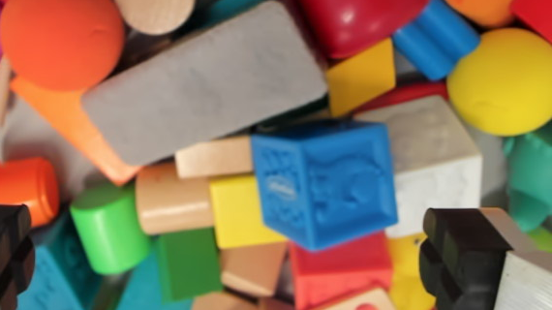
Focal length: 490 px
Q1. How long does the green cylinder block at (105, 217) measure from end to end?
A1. About 5.6 centimeters.

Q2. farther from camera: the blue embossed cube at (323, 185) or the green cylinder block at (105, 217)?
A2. The green cylinder block.

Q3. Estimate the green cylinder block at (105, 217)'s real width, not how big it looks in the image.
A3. About 3.5 centimeters.

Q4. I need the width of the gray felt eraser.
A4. About 5.3 centimeters.

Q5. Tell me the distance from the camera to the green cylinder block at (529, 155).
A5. About 29.1 centimeters.

